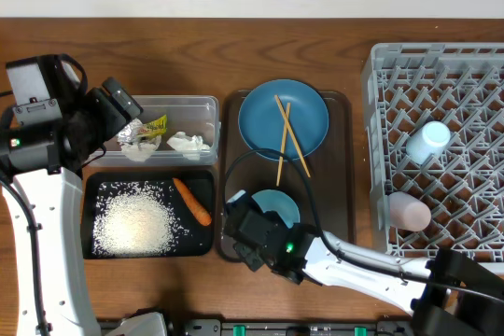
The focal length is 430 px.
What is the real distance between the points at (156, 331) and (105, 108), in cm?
34.4
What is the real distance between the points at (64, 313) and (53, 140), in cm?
17.2
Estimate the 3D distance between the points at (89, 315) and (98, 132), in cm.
25.9
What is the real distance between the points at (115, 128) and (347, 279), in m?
0.39
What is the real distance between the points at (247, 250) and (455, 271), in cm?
39.9
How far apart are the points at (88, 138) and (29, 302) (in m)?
0.23
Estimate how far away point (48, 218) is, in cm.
41.6
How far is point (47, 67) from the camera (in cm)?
49.5
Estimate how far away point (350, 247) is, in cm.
54.8
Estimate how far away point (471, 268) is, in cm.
44.6
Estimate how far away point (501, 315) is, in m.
0.45
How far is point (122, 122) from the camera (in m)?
0.61
